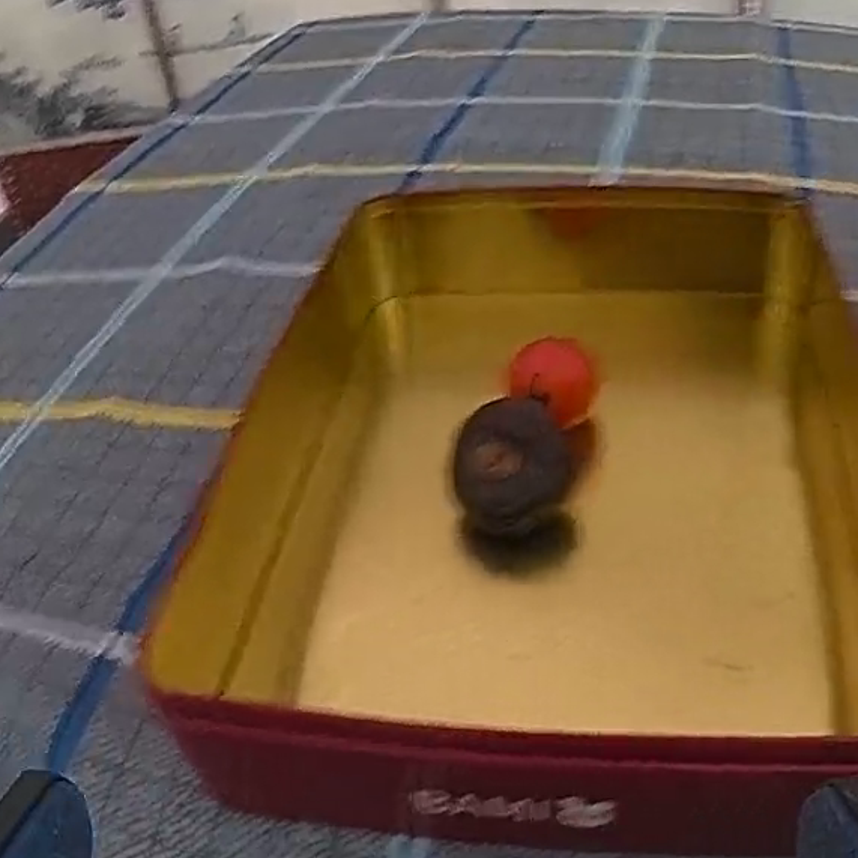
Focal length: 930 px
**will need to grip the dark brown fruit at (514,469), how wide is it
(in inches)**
1.4 inches

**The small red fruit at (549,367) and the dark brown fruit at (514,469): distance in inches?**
1.8 inches

